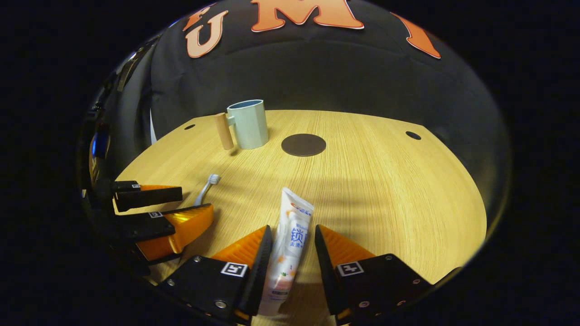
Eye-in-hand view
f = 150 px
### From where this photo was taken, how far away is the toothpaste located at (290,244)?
Depth: 114 millimeters.

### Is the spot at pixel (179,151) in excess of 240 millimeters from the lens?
Yes.

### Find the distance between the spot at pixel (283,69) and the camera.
Maybe 363 millimeters.

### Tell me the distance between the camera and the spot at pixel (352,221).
About 148 millimeters from the camera.

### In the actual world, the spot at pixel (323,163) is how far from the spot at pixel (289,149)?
Estimated: 76 millimeters.

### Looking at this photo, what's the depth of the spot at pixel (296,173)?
It's 221 millimeters away.

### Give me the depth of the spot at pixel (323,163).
237 millimeters, roughly.

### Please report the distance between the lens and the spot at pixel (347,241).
101 millimeters.

